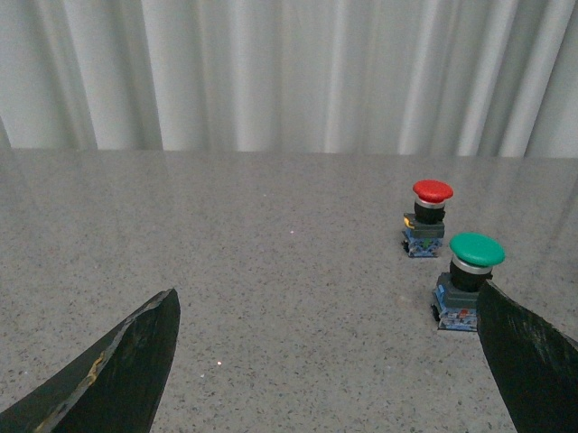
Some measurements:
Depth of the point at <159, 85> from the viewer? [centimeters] 61.4 cm
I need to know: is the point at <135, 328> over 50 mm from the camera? Yes
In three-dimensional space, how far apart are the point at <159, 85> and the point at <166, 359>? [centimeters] 61.9 cm
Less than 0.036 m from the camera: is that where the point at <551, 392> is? No
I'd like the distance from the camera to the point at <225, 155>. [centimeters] 66.1 cm
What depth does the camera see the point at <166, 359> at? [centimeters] 9.1 cm
